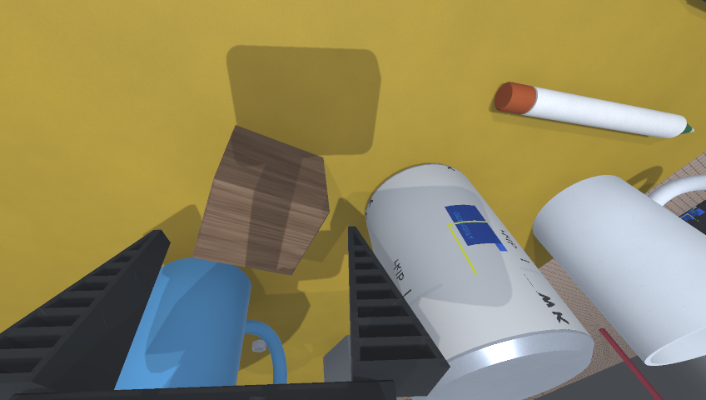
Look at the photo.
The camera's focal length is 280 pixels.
Q: Is the marker at (588, 111) positioned to the left or right of the gripper in this frame?
A: right
Q: How far is the mug at (633, 262) laterally from where the fingertips are, in cm? Round it. Number only. Use signs: + is right.
A: +21
Q: How far forward must the end effector still travel before its fingertips come level with the nut at (259, 346), in cm? Round it. Number only.
A: 2
Q: Which one's closer to the fingers, the block at (263, 204) or the mug at (196, 329)?
A: block
